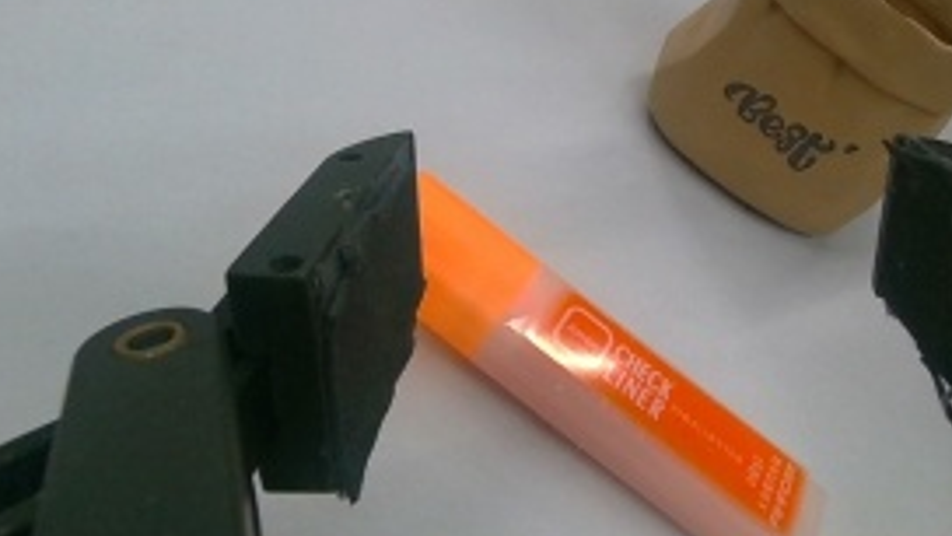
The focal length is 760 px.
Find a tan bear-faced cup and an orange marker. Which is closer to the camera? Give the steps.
Tan bear-faced cup: at (855, 40), depth ≈ 19.3 cm
Orange marker: at (516, 320), depth ≈ 15.6 cm
Compare the depths: 15.6 < 19.3
Closer: orange marker
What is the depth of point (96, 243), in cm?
14.9
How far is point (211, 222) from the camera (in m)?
0.162
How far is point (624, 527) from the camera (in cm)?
15.5
